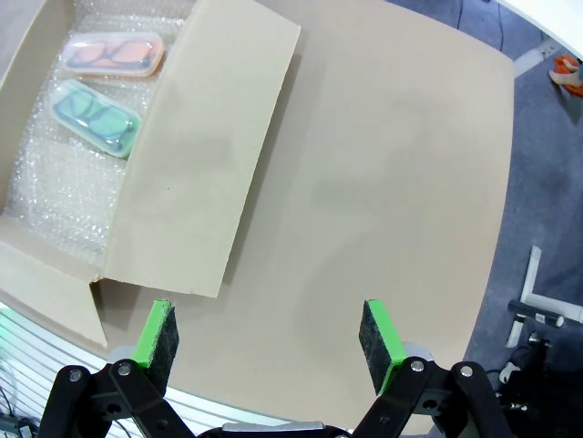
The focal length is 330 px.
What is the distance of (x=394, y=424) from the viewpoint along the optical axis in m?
0.084

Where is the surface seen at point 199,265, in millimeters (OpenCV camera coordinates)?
(-96, 42, 334)

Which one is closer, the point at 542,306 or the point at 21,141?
the point at 21,141

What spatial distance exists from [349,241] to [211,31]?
28.5cm

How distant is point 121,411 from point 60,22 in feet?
1.711

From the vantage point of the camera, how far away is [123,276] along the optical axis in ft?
0.952

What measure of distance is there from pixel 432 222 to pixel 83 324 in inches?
17.16

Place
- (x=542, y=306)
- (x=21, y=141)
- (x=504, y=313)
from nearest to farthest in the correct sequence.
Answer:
(x=21, y=141) < (x=542, y=306) < (x=504, y=313)

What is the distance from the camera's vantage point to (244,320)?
1.246 ft

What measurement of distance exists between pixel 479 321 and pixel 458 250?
1.127 metres

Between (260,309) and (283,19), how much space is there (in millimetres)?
351

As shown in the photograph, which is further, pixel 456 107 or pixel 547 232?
pixel 547 232

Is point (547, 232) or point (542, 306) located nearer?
point (542, 306)

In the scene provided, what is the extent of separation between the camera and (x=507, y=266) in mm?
1253

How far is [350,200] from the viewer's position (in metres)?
0.386

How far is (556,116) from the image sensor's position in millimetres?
1279

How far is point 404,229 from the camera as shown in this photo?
15.28 inches

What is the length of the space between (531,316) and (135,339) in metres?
1.405

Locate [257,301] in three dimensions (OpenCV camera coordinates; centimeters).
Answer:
(-4.1, 9.0, 38.1)

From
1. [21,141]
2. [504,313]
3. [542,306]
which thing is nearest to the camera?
[21,141]

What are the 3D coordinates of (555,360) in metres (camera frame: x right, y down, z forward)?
(1.388, 0.713, 1.228)

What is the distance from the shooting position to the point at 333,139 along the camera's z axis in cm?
38.7

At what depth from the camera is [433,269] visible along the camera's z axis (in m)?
0.389
